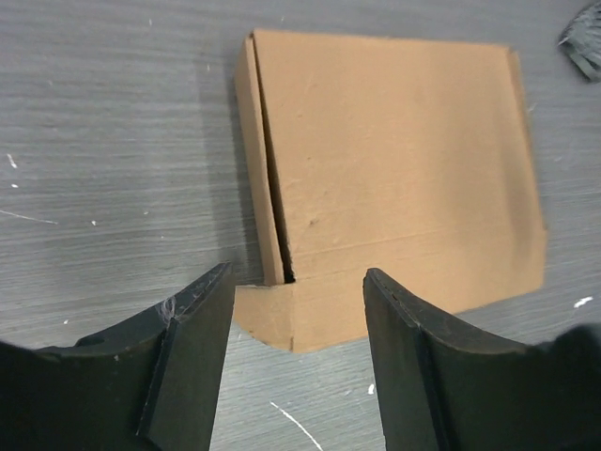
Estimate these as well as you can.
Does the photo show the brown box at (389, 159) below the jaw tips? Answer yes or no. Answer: No.
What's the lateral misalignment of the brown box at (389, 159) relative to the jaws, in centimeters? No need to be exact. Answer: Roughly 7 cm to the right.
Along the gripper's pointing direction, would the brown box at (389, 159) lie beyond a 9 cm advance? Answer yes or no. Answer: Yes
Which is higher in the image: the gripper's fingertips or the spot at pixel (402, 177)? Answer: In the image, the spot at pixel (402, 177) appears higher than the gripper's fingertips.
